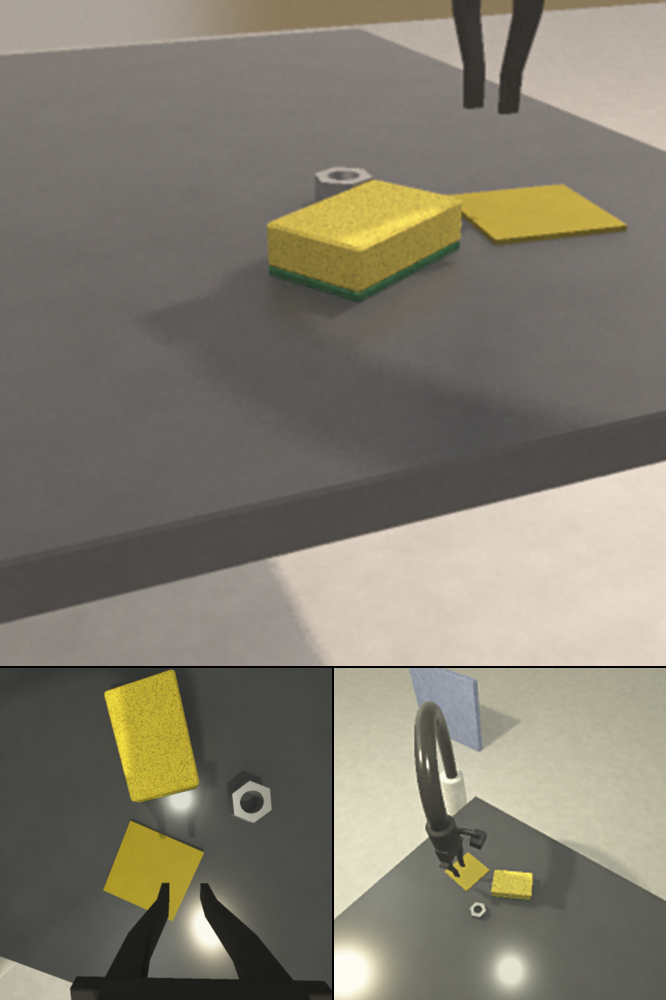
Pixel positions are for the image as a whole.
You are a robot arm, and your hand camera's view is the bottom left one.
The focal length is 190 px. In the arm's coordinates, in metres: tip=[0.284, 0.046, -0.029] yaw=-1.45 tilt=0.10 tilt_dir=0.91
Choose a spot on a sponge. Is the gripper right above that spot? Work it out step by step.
Sponge: pixel (152, 737)
Going straight down, the gripper lands at: (185, 869)
Offset right in the picture ≈ -0.034 m
Offset up in the picture ≈ 0.143 m
Picture right, in the arm's axes = (cos(yaw), sin(yaw)) = (cos(-1.45), sin(-1.45)) = (0.121, -0.993)
Picture up, in the arm's axes = (-sin(yaw), cos(yaw)) = (0.993, 0.121)
Move = offset right × picture right + offset up × picture up = -0.034 × (0.121, -0.993) + 0.143 × (0.993, 0.121) = (0.138, 0.051) m
Target = tip + move = (0.284, 0.046) + (0.138, 0.051) = (0.422, 0.097) m
Distance to move = √(0.138² + 0.051²) = 0.147 m
Lined up (within 0.02 m)? 0.147 ≥ 0.02, so no
